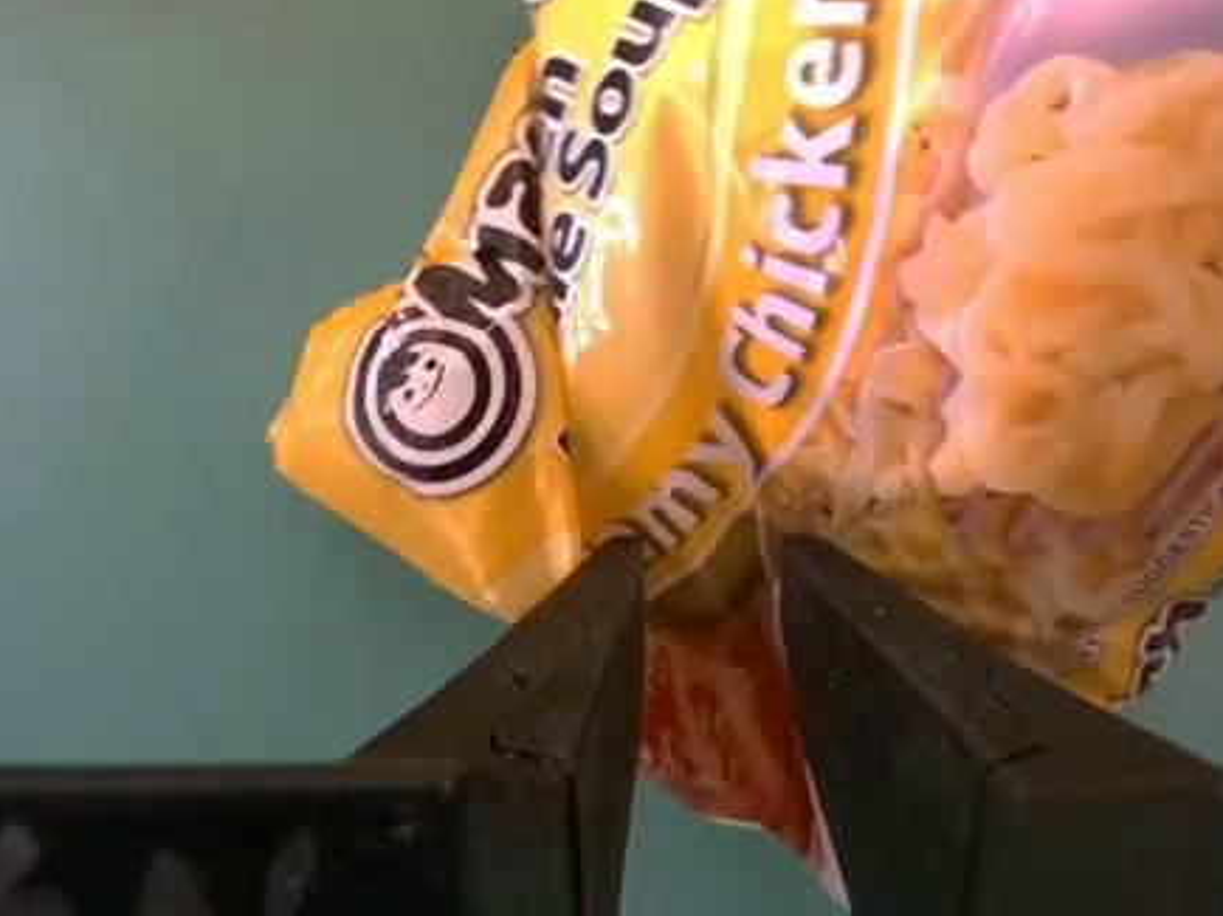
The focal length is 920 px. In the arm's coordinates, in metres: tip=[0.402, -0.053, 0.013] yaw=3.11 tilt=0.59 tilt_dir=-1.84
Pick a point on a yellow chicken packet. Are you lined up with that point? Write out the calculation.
Yellow chicken packet: at (852, 269)
Spot straight below the gripper: (717, 576)
Gap right in the image ≈ 0.006 m
Gap up in the image ≈ 0.027 m
Image right, in the arm's axes = (cos(yaw), sin(yaw)) = (cos(3.11), sin(3.11)) = (-1.000, 0.032)
Image up, in the arm's axes = (-sin(yaw), cos(yaw)) = (-0.032, -1.000)
Move = gap right * image right + gap up * image up = 0.006 * (-1.000, 0.032) + 0.027 * (-0.032, -1.000) = (-0.007, -0.027) m
Target = tip + move = (0.402, -0.053) + (-0.007, -0.027) = (0.395, -0.080) m
Length of the move = sqrt((-0.007)^2 + (-0.027)^2) = 0.028 m
Lined up (within 0.02 m)? 0.028 >= 0.02, so no
